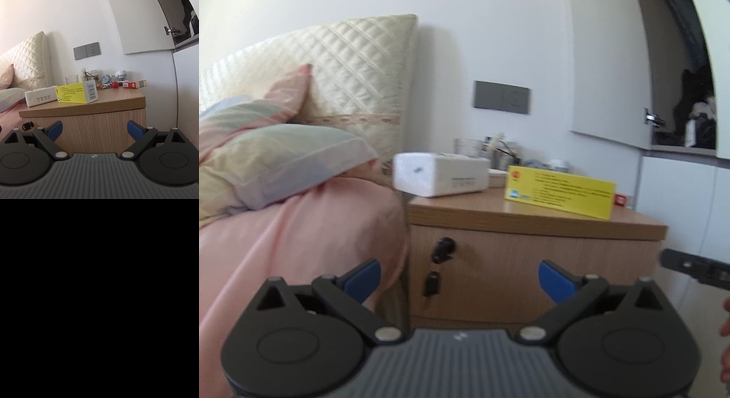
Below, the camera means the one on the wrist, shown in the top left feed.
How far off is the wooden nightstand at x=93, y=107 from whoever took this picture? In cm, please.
25.8 cm
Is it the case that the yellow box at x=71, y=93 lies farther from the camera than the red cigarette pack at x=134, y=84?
No
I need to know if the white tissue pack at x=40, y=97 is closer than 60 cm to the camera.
Yes
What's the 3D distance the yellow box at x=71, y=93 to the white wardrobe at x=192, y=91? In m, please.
0.565 m
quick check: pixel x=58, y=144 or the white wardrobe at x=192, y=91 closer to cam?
Pixel x=58, y=144
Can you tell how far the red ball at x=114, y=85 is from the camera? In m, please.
0.470 m
